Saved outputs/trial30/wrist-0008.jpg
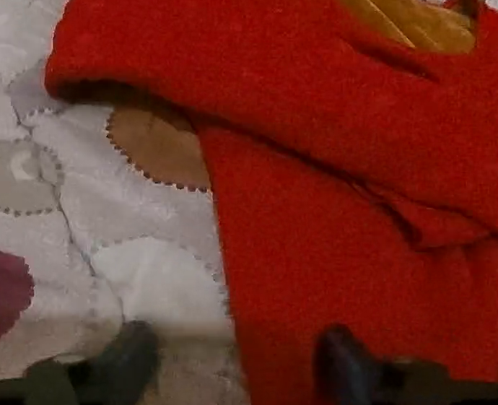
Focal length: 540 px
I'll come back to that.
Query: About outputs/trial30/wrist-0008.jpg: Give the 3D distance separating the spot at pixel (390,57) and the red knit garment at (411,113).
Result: 6.9 centimetres.
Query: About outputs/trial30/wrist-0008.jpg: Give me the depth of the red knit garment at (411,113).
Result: 24.2 centimetres.
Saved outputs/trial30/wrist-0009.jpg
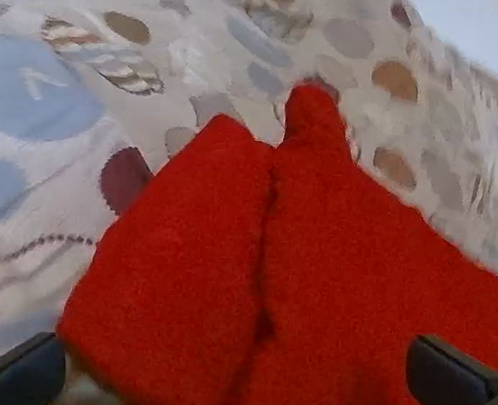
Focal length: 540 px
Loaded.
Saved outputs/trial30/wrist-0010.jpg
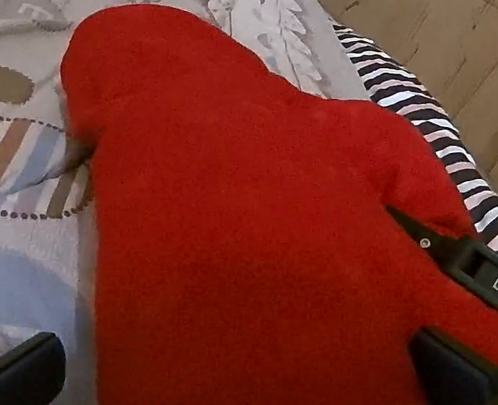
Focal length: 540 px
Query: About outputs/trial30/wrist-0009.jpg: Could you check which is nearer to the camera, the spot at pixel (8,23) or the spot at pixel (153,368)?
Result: The spot at pixel (153,368).
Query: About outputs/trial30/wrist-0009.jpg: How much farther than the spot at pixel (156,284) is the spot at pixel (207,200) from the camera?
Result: 3.9 centimetres.
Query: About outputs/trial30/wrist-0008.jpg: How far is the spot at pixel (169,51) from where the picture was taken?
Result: 23.1 centimetres.
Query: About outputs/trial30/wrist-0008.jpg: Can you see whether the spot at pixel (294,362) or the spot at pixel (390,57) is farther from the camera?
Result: The spot at pixel (390,57).
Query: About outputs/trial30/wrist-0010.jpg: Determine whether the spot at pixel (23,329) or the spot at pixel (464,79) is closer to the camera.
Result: The spot at pixel (23,329).
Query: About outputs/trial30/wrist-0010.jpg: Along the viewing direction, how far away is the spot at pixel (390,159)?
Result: 29.2 centimetres.
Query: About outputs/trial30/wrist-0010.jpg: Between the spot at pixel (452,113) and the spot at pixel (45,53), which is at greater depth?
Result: The spot at pixel (452,113).
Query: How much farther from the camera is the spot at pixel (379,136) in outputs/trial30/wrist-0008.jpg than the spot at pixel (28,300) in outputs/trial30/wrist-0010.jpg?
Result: 3.4 centimetres.
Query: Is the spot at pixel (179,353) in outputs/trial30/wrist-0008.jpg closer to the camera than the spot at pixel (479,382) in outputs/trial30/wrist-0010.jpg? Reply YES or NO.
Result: NO.
